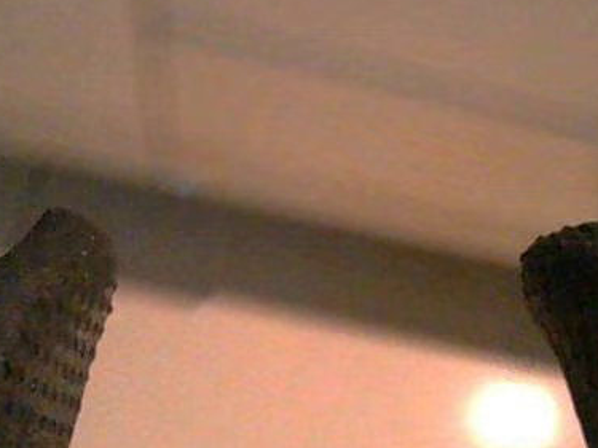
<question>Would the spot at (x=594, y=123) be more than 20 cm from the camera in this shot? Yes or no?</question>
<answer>yes</answer>
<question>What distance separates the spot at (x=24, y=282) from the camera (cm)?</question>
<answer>7.1</answer>
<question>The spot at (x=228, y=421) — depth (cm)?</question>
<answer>65.8</answer>
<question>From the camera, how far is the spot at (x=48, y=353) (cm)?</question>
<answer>7.4</answer>
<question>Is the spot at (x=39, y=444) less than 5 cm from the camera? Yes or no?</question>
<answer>no</answer>
